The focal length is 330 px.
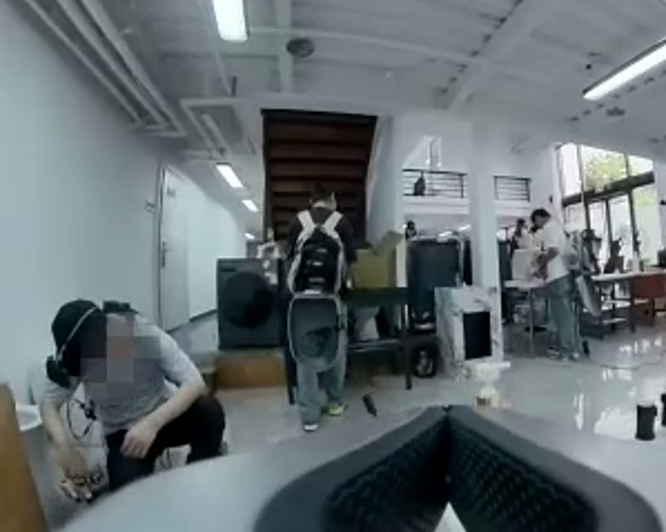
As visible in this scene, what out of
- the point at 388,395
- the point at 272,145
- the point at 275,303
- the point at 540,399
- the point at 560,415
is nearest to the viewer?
the point at 560,415

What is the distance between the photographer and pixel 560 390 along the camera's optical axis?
210.1cm

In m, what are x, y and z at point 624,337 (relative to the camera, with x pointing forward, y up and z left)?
(2.996, -0.964, -3.437)

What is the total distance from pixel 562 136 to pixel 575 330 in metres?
2.553

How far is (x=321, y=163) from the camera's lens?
4296mm

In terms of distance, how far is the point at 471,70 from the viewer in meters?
2.664

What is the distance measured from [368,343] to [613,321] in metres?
3.382

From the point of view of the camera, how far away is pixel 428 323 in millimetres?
3501

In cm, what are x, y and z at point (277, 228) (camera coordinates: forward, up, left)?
(460.2, 49.3, 74.2)

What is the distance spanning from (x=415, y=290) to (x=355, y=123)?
2.091 m

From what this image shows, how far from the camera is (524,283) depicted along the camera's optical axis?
125.49 inches

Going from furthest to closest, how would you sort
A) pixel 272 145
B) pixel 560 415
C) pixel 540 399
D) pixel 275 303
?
pixel 272 145
pixel 275 303
pixel 540 399
pixel 560 415

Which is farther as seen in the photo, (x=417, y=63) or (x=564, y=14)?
(x=417, y=63)

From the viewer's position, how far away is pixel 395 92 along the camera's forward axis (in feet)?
10.469

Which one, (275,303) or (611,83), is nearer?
(611,83)

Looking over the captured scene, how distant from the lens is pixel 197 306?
5.632 metres

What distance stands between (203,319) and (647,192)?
7.473m

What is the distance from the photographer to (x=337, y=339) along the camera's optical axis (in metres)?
2.199

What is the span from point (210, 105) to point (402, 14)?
2206mm

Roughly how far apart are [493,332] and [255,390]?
222.6 centimetres

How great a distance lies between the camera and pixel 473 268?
11.263 ft

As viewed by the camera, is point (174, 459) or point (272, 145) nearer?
point (174, 459)

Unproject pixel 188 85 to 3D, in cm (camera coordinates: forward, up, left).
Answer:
(330.7, 178.6, 158.5)
